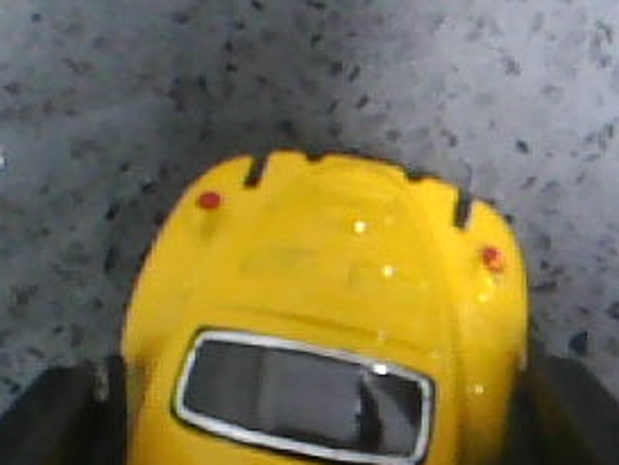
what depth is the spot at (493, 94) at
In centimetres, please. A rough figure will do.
Looks like 13 cm.

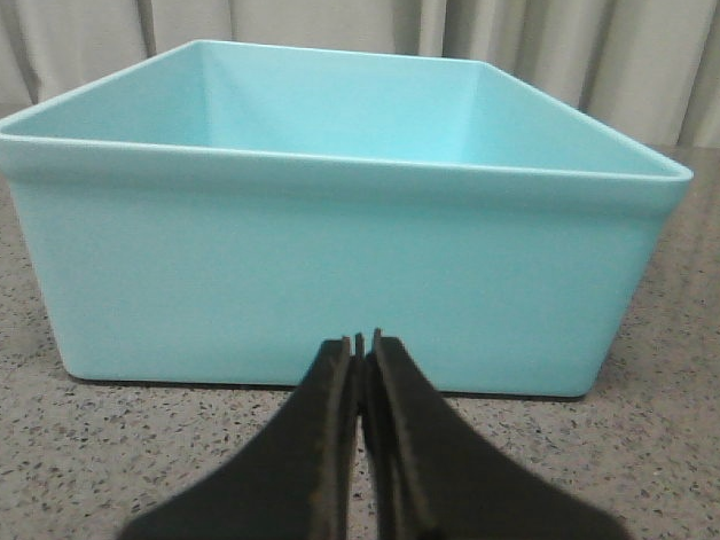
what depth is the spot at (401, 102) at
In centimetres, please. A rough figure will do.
Looks like 47 cm.

